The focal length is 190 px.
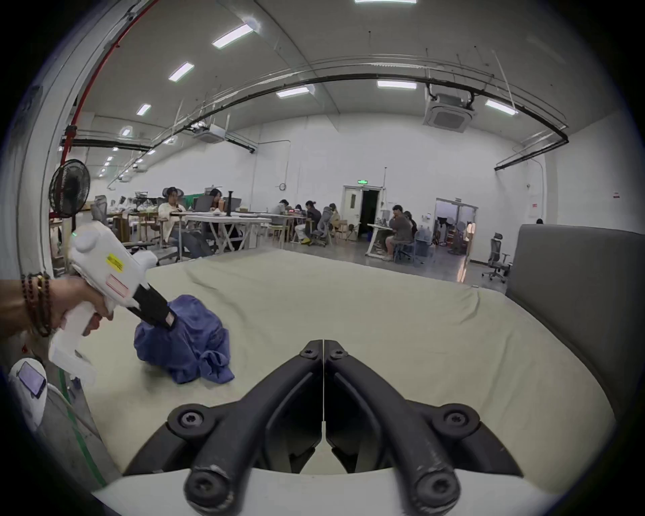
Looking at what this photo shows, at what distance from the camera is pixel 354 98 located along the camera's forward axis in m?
5.218

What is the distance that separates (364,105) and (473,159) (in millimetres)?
4541

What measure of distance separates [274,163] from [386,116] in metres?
5.146

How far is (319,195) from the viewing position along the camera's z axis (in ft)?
23.848

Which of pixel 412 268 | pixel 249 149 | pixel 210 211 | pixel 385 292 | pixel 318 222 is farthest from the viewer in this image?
pixel 249 149

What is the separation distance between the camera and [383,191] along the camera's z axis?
21.194ft

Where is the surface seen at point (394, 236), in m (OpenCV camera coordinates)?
(1.577, -0.479, 3.988)

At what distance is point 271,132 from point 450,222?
8.553 meters

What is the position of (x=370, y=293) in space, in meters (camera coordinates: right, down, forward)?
(0.214, 0.155, 0.821)

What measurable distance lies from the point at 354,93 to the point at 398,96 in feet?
5.012

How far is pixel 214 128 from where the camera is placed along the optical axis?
4.651 meters

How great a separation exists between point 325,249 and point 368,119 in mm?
5622

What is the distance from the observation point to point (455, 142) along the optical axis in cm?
511.9

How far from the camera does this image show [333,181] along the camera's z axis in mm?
7008

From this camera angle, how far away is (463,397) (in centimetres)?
25.1

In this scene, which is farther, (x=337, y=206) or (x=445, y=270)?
(x=337, y=206)

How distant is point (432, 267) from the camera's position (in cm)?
420.2

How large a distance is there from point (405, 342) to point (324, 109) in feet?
23.135

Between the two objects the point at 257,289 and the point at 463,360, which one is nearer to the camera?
the point at 463,360

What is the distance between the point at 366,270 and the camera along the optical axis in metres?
1.212

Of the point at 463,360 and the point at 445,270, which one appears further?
the point at 445,270

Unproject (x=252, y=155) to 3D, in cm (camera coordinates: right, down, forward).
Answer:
(-338.2, -498.9, 798.8)

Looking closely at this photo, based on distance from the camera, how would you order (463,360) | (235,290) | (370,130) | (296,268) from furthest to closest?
(370,130) → (296,268) → (235,290) → (463,360)
